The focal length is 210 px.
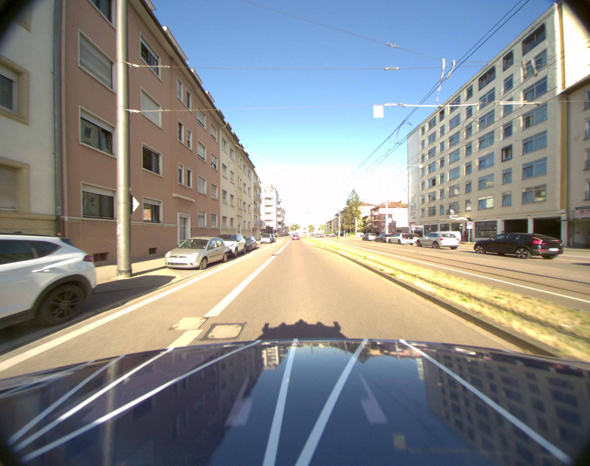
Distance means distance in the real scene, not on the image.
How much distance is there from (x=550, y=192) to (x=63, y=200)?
37.3 meters

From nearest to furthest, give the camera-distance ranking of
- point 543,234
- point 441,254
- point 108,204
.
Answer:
point 108,204
point 441,254
point 543,234

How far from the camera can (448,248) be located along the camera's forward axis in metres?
19.0

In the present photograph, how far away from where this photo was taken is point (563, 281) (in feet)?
23.1

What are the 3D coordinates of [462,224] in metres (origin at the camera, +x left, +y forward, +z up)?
(-26.70, 33.19, 1.69)

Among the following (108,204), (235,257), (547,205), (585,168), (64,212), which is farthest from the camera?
(547,205)

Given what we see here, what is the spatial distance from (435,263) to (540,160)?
915 inches

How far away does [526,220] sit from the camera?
2426 cm

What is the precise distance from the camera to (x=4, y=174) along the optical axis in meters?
6.35

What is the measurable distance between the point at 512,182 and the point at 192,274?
35.2 meters

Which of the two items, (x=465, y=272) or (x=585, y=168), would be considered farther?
(x=585, y=168)

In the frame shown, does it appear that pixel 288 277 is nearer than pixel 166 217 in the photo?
Yes

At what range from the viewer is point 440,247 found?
63.0 ft

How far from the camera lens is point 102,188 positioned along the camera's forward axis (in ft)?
30.9

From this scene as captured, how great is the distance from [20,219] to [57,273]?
17.8 ft

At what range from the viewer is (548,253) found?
38.3 ft

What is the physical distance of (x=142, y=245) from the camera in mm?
11762

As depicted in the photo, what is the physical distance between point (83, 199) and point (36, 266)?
767 cm

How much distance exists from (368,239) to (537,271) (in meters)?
30.9

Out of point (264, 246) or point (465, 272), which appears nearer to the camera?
point (465, 272)

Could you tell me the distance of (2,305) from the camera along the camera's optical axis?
118 inches

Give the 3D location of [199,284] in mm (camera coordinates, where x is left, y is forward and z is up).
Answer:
(3440, 7365, -1732)

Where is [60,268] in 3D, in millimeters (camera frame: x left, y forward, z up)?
(4322, 3804, -613)
